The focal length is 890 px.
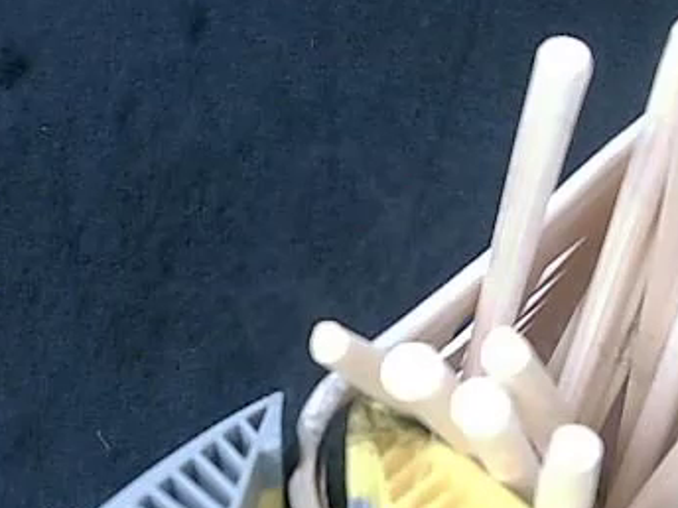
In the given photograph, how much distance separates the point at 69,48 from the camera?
0.29 metres

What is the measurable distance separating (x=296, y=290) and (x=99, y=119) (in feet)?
0.28

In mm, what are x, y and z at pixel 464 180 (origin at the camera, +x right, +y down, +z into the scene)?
(37, -22, 266)

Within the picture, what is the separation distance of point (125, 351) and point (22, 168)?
68 millimetres

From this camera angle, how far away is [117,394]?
0.836 feet

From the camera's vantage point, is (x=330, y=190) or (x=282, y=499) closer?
(x=282, y=499)

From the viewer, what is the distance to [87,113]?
0.922 feet

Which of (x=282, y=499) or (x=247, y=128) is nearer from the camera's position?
(x=282, y=499)

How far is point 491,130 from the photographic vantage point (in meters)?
0.27

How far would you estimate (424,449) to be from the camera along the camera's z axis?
11.7 centimetres

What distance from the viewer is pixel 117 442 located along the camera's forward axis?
25.1 centimetres

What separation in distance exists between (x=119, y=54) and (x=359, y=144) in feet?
0.27

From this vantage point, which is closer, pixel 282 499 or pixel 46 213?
pixel 282 499

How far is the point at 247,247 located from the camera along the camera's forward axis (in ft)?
0.87

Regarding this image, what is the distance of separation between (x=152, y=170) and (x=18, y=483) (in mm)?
98

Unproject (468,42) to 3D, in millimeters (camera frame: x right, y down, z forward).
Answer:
(40, -65, 278)

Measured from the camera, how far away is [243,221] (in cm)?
26.8

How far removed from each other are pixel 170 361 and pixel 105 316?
2.4 centimetres

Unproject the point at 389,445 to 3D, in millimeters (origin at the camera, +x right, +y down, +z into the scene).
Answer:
(7, 26, 119)

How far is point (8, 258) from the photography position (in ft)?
0.88

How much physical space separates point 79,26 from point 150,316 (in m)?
0.10
